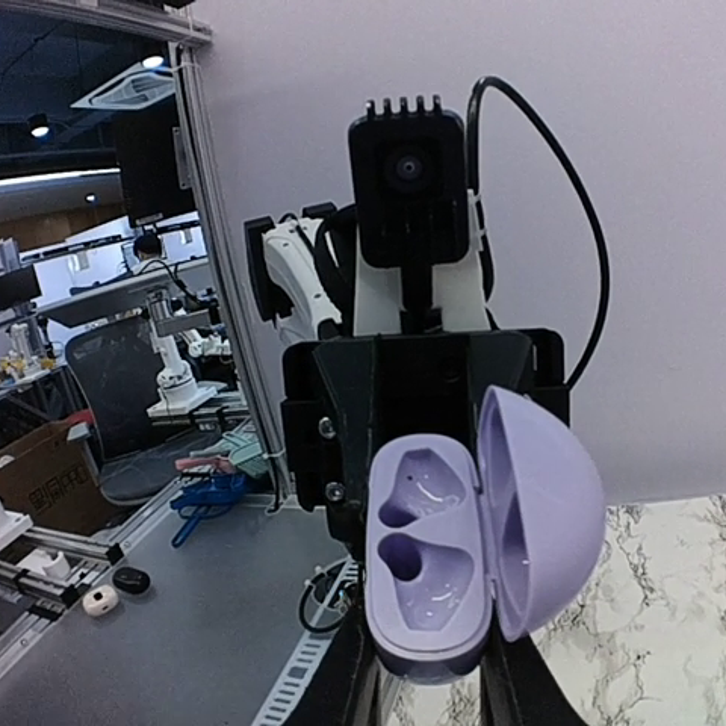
Up or down in the image to point at the pale lilac charging case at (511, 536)?
up
How far to the left or right of where the gripper is pointing is the pale lilac charging case? In millimetres, please.
12 to the right
What depth does the camera see the pale lilac charging case at? In millimetres, please.
79
